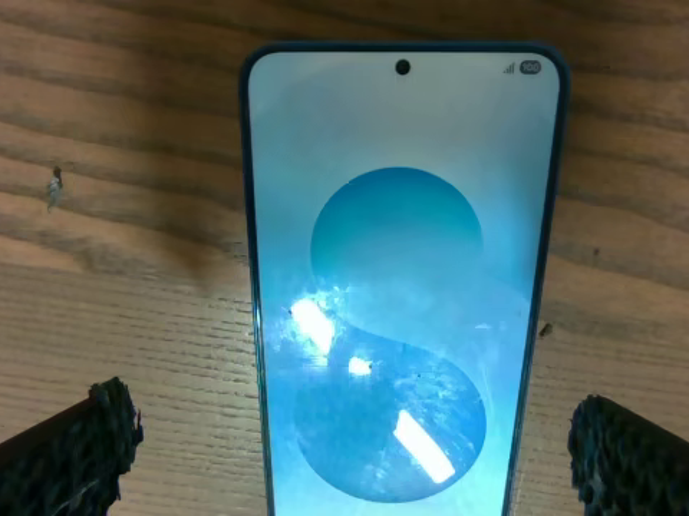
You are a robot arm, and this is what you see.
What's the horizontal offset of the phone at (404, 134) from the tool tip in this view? right by 0.013 meters
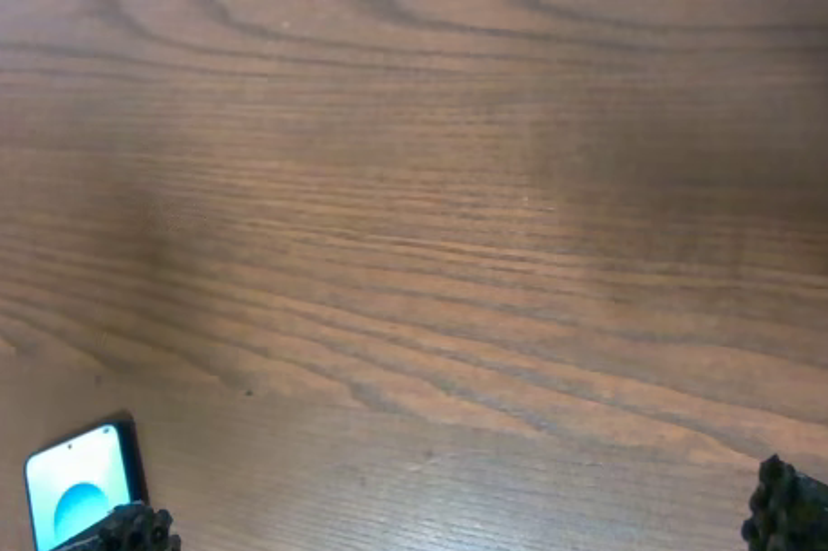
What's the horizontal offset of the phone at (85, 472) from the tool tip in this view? left by 0.203 meters
